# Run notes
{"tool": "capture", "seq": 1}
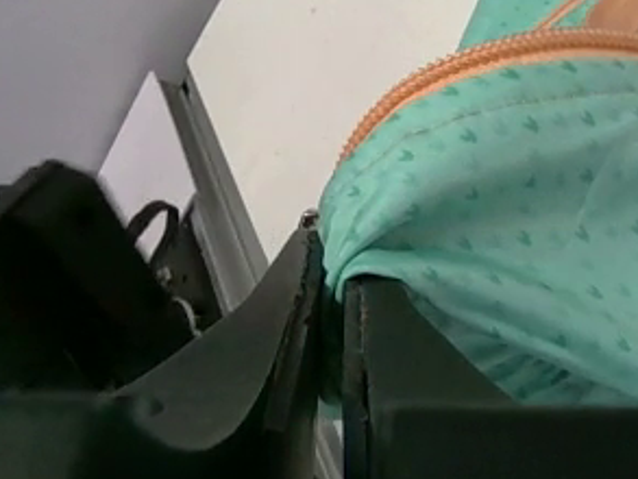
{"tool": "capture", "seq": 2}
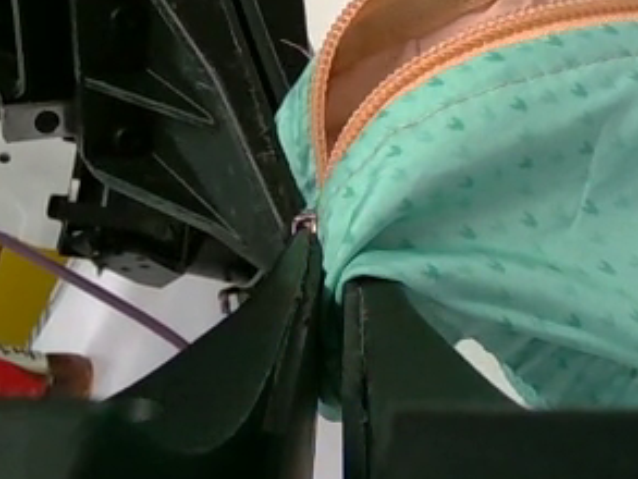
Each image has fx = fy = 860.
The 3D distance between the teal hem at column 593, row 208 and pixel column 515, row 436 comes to 4.5 in.
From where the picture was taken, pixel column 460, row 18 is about 6.7 in away.
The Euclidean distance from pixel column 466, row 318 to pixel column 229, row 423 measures 2.5 in.
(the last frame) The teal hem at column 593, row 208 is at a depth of 5.5 in.
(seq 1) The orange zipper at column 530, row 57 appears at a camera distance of 5.5 in.
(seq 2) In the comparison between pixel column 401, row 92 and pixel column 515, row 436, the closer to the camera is pixel column 515, row 436.
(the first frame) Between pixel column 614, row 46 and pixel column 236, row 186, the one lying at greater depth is pixel column 236, row 186.
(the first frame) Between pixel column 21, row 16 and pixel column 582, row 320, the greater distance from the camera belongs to pixel column 21, row 16.
